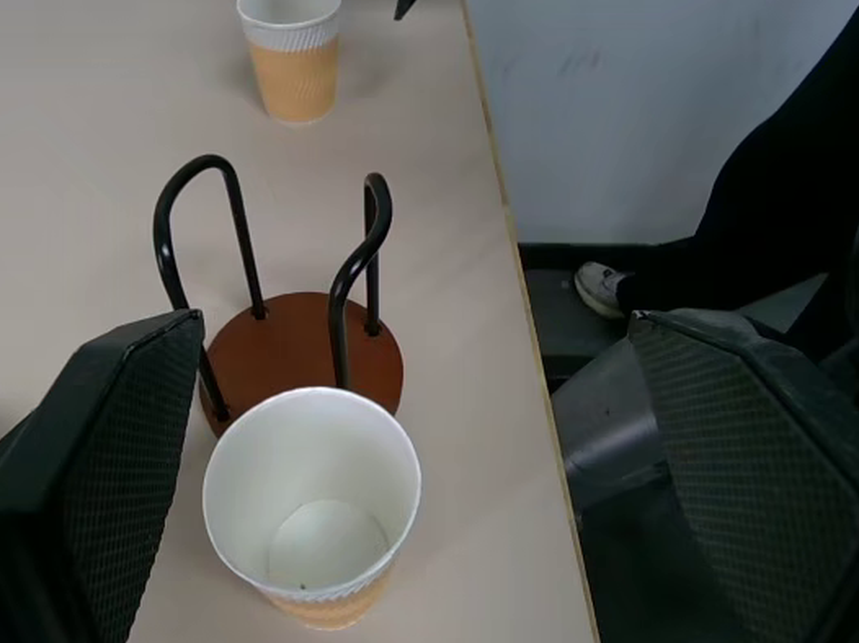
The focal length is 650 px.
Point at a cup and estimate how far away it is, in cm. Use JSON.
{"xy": [312, 475], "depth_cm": 26.3}
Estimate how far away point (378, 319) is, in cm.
33.1
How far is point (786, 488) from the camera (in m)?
0.07
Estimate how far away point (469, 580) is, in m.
0.27
